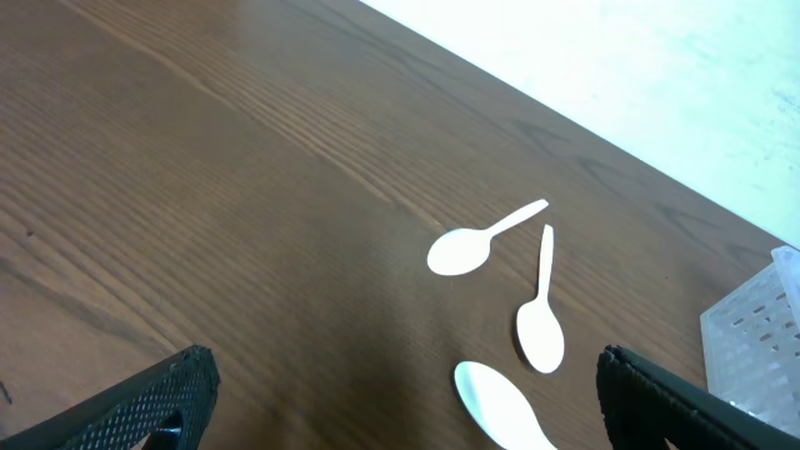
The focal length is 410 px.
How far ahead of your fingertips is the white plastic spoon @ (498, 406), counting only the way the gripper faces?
9.5 centimetres
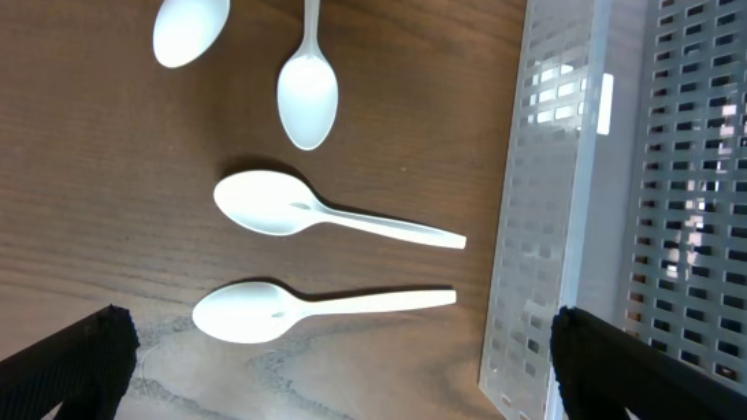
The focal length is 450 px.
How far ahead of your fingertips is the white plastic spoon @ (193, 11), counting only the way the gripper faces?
20.6 centimetres
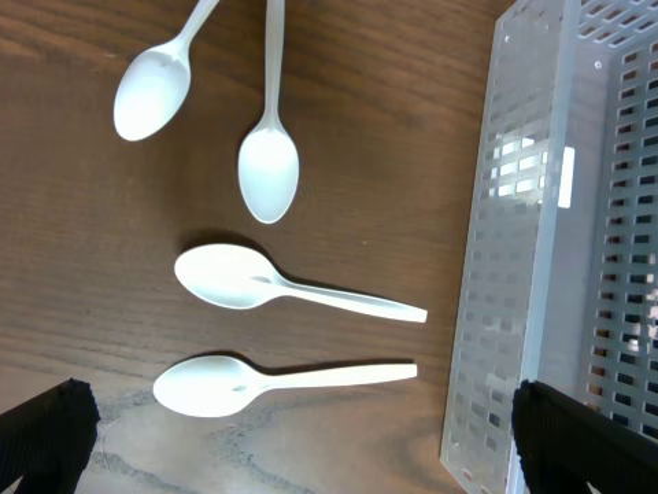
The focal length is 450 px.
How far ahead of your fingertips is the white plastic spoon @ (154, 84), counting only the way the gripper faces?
20.7 centimetres
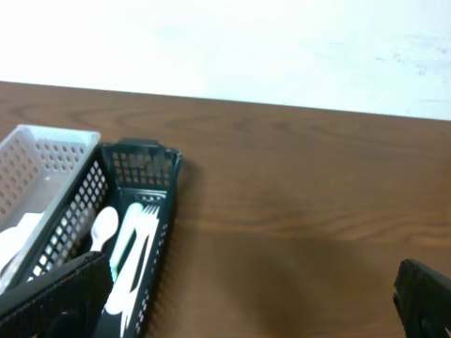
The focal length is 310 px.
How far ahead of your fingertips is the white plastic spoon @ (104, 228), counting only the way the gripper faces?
27.3 centimetres
